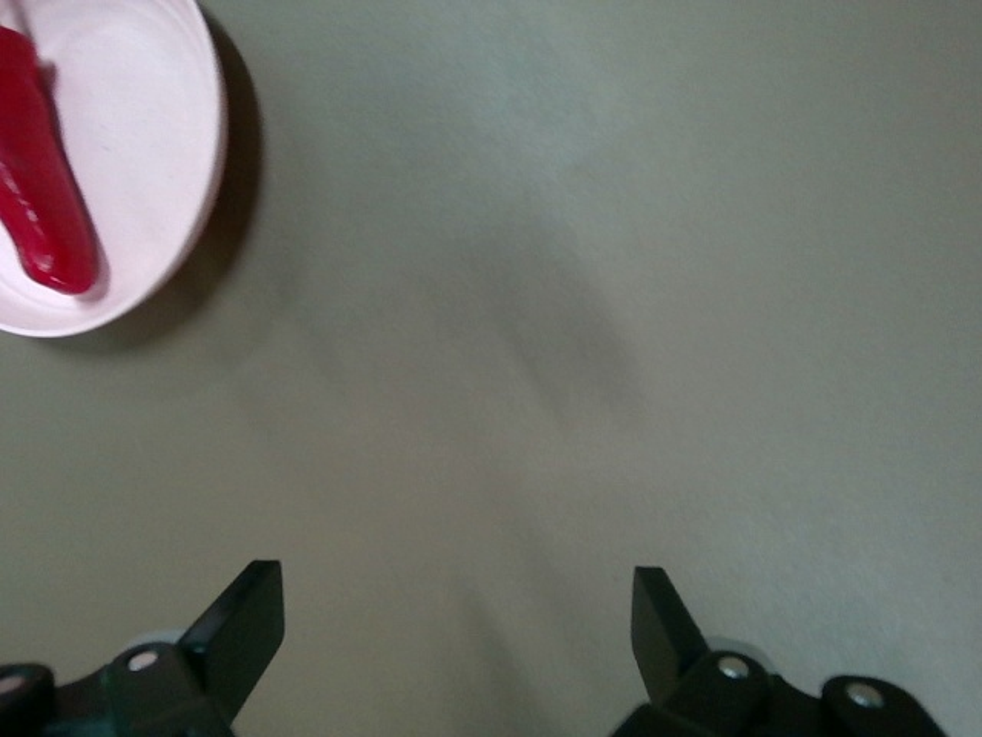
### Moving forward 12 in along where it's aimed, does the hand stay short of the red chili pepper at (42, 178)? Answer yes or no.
No.

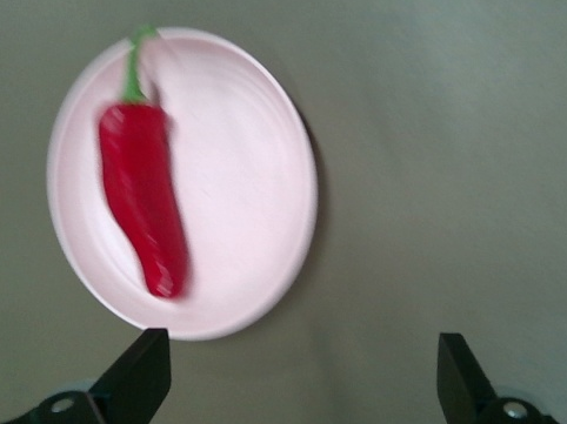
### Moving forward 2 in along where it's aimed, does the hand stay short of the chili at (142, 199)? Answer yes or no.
Yes.

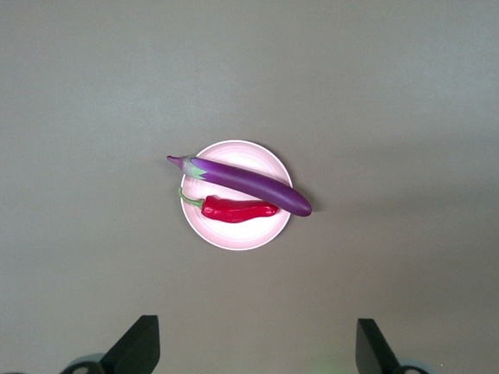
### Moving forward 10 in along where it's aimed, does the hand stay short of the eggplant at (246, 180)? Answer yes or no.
Yes.

